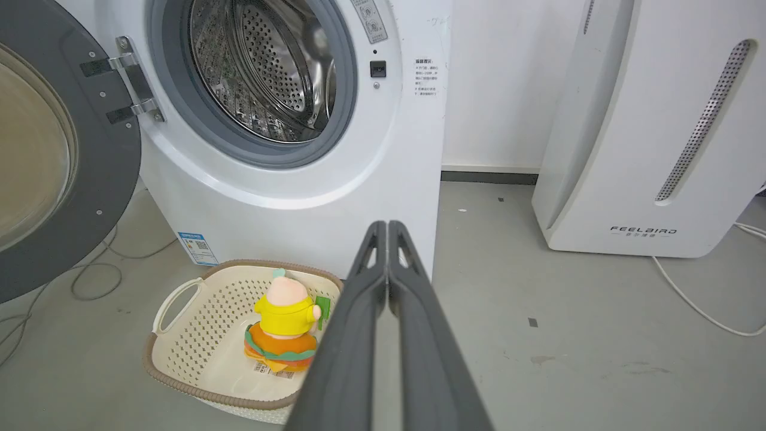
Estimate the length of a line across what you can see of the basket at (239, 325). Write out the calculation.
Physical span ~ 25.1 cm
Opposite edges: (206, 402), (267, 261)
Apparent span = sqrt((267 - 206)**2 + (402 - 261)**2) = 154 px
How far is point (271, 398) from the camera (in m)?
0.507
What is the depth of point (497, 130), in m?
0.916
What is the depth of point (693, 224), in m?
0.624
